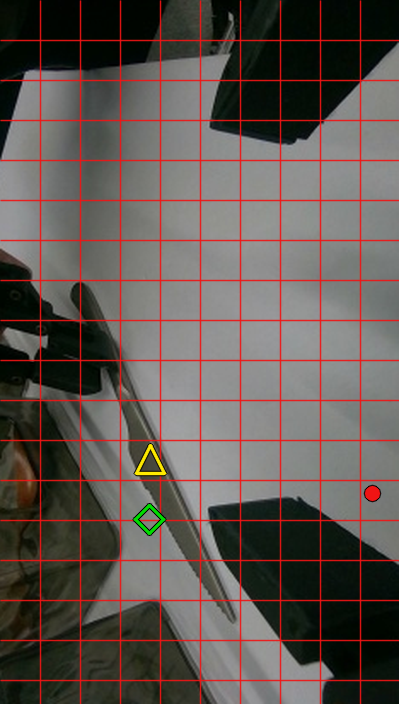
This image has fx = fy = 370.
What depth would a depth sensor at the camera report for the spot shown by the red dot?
Around 12.3 cm.

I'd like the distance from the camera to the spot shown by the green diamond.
It's about 19.4 cm away.

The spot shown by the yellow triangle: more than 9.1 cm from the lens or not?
Yes

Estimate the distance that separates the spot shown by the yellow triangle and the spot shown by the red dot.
It's about 11.4 cm.

